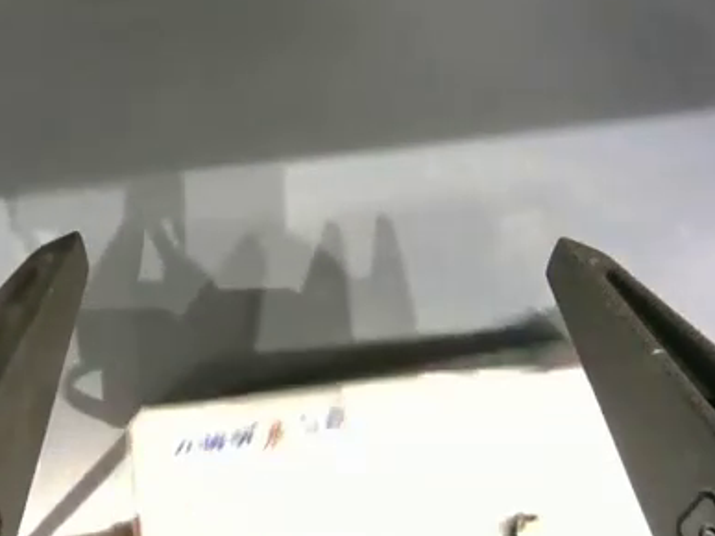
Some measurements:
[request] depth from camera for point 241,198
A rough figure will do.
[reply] Roughly 25 centimeters
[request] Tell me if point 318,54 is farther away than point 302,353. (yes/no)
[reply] Yes
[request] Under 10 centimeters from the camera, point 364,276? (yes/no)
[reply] No
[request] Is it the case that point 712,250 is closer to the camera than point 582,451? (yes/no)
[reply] No
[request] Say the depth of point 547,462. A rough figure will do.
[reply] Roughly 25 centimeters
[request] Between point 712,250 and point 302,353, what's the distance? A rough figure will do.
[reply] Roughly 20 centimeters
